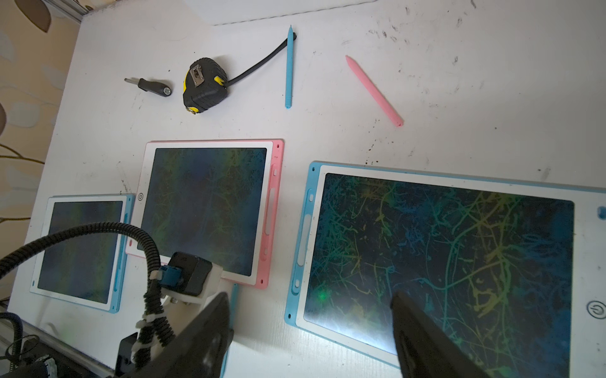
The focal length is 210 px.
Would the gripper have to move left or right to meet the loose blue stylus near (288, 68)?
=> Pretty sure it's left.
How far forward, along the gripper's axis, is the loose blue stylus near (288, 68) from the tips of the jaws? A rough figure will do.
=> The loose blue stylus near (288, 68): 11 inches.
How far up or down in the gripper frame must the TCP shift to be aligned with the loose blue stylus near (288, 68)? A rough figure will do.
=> Shift 4 inches up to line up.
